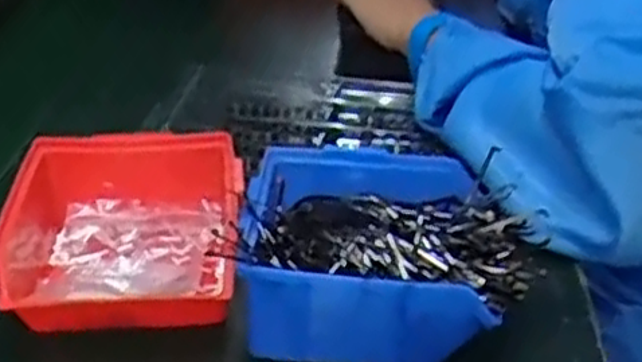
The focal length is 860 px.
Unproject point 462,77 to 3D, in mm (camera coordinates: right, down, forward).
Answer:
(99, -72, 613)

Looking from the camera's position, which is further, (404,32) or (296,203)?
(404,32)

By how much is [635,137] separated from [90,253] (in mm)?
333

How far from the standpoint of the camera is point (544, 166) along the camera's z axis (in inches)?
21.28

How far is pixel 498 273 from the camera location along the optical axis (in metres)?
0.450

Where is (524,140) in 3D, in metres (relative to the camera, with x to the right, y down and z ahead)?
(0.127, -0.025, 0.547)

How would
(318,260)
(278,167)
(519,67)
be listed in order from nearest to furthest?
1. (318,260)
2. (278,167)
3. (519,67)

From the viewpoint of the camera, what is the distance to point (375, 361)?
1.459ft

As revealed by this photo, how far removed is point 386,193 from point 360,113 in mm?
198

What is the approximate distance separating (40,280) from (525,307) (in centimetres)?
27.3

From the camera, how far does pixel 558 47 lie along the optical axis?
55.8 centimetres

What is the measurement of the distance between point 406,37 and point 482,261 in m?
0.284

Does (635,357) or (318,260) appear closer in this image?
(318,260)

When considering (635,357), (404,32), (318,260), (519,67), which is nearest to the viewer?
(318,260)

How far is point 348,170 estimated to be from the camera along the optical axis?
0.523 metres

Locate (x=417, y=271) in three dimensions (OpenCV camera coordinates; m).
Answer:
(0.050, 0.047, 0.453)

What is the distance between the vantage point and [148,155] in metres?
0.537

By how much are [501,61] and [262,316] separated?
27.0cm

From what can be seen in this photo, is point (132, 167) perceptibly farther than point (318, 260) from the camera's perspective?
Yes

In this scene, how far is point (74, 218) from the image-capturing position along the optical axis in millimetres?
540

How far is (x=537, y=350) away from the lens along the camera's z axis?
0.429 m

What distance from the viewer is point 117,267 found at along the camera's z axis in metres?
0.491

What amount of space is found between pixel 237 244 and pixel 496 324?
0.135 m
